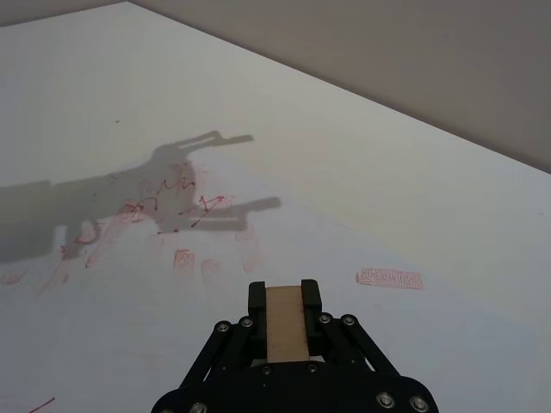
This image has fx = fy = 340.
Query: Does the stamp at <286, 325> lie farther from the camera than pixel <445, 49>?
Result: no
Query: Does pixel <377, 239> lie farther from the camera than pixel <338, 381>?
Result: yes
Query: Does pixel <493, 111> lie farther from the camera than pixel <405, 362>?
Result: yes
Query: Does pixel <424, 131> lie farther from the camera than pixel <441, 318>?
Result: yes
Query: Measure pixel <441, 318> to the stamp at <286, 325>, straight line. Tell me briefly.
Result: Around 9.1 cm, point to point.
Query: Pixel <377, 239> and pixel <338, 381>: distance? Answer in a sentence.
Result: It's about 12.5 cm.
